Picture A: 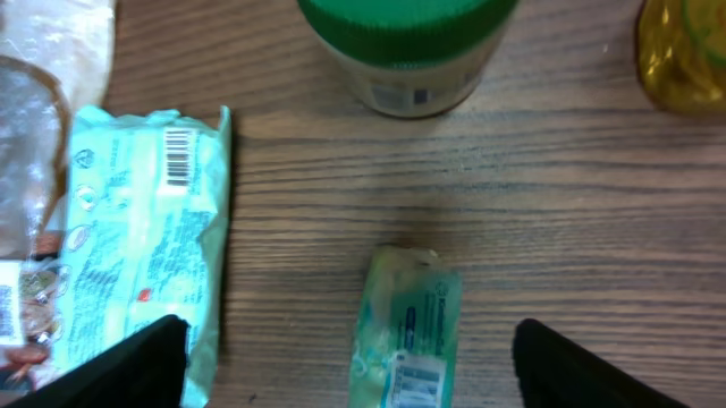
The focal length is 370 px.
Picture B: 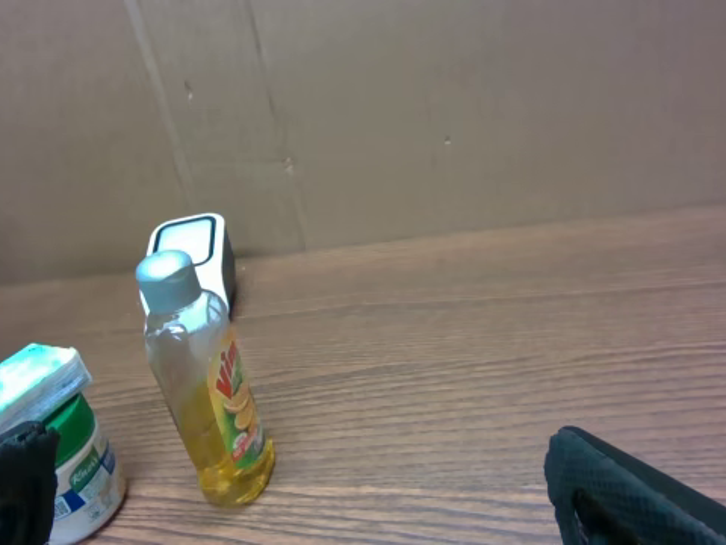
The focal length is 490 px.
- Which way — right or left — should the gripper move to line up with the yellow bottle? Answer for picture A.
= right
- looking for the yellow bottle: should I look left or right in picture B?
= left
